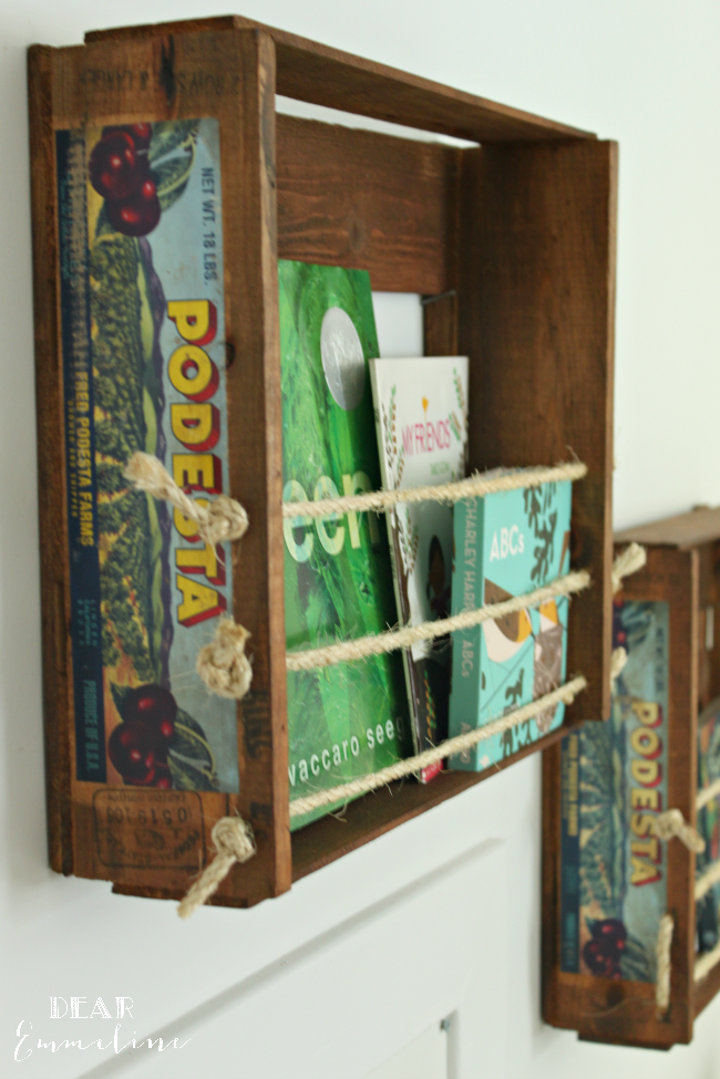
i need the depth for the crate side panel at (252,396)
0.663m.
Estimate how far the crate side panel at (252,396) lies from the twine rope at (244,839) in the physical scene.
0.187m.
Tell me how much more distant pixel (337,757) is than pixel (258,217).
0.130m.
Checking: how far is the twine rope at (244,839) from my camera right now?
0.672m.
